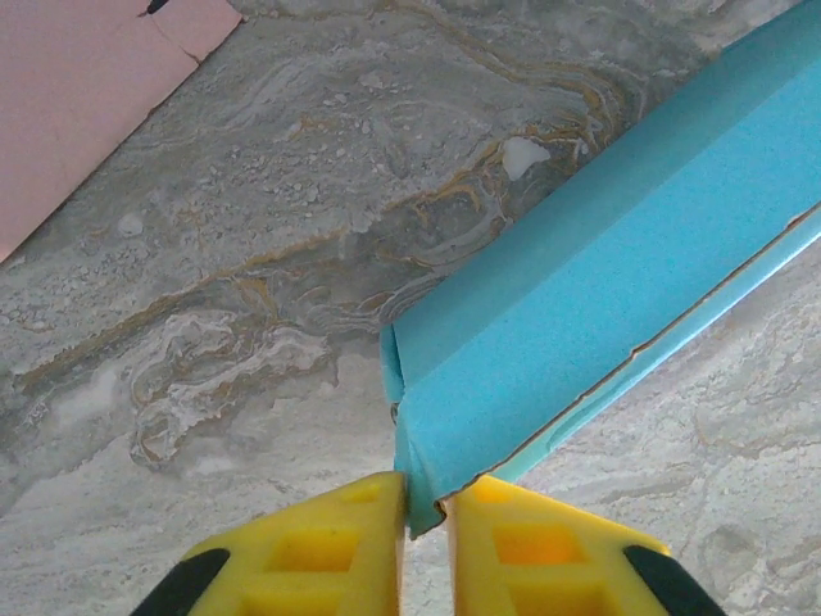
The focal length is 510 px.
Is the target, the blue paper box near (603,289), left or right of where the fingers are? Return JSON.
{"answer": "right"}

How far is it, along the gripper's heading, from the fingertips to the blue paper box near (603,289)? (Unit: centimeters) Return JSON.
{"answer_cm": 3}

